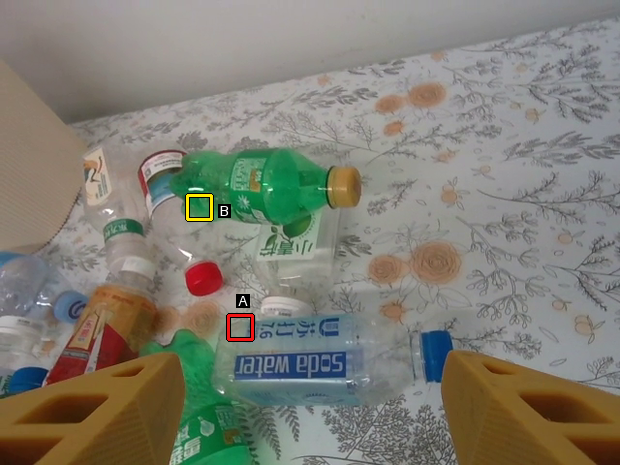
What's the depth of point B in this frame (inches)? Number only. 12.6
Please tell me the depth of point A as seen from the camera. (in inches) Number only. 10.7
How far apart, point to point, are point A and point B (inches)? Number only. 4.3
